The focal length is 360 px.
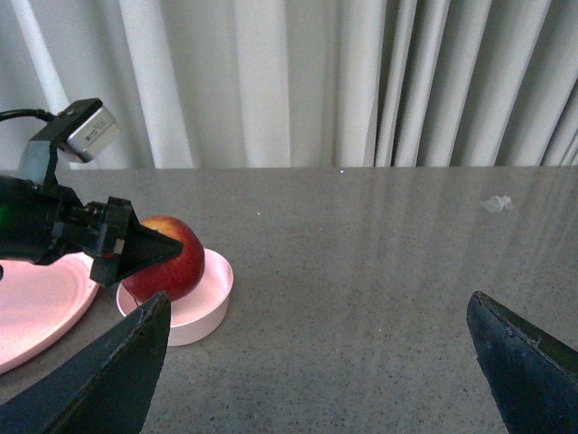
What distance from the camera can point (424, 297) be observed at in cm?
42.3

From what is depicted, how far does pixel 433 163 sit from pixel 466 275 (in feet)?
1.063

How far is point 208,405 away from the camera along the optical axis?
1.022 feet

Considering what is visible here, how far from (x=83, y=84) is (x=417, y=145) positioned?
618 millimetres

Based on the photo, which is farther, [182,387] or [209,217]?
[209,217]

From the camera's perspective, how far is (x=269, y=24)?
57.4 centimetres

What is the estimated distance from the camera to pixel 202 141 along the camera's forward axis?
72.1cm

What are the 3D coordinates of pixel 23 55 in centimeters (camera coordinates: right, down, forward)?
(-46.3, -28.8, 62.0)

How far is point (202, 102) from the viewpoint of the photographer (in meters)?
0.674

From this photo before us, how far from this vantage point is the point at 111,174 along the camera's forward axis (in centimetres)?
70.4

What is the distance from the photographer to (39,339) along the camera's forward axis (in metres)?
0.342

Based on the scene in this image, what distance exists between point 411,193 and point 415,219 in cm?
8.9

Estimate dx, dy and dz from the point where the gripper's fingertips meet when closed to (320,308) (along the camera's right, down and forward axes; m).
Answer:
(0.027, 0.077, 0.307)

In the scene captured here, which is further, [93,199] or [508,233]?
[93,199]

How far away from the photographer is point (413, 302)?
1.361 ft

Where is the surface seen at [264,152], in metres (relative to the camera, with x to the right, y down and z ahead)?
(-0.050, -0.136, 0.713)

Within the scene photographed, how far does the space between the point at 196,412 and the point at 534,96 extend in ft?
2.389

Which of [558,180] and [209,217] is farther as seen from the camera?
[558,180]

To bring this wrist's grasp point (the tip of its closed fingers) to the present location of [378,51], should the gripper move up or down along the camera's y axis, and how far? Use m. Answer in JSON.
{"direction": "up", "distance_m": 0.295}

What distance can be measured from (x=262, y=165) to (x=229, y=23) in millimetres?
257

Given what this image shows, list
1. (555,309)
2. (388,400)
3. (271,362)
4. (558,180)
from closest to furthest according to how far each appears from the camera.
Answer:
1. (388,400)
2. (271,362)
3. (555,309)
4. (558,180)

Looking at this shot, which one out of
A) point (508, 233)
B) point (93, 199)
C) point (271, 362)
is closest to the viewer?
point (271, 362)

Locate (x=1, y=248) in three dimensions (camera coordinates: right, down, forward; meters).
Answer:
(-0.191, 0.018, 0.236)

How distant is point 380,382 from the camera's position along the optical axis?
330mm

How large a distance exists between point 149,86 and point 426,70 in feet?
1.554

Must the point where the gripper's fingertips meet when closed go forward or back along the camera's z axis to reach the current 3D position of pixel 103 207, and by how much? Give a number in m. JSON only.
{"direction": "forward", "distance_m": 0.169}

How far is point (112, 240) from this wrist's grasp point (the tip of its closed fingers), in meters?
0.213
